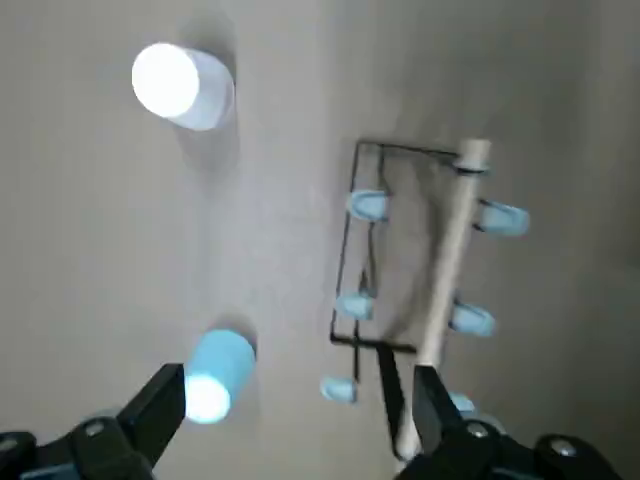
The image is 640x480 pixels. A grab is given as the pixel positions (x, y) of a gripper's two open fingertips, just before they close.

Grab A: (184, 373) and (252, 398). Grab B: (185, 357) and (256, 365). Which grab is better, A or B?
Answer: A

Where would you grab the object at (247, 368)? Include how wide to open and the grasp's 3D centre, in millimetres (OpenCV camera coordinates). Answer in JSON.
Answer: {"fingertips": [[188, 351], [239, 409]], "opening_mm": 82, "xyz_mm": [-109, 138, 393]}

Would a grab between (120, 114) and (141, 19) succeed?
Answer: No

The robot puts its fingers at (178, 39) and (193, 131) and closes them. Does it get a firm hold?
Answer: Yes

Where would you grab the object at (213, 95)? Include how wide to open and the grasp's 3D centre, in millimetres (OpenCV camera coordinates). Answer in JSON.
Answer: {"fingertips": [[174, 132], [195, 37]], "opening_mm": 80, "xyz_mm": [-118, -137, 331]}

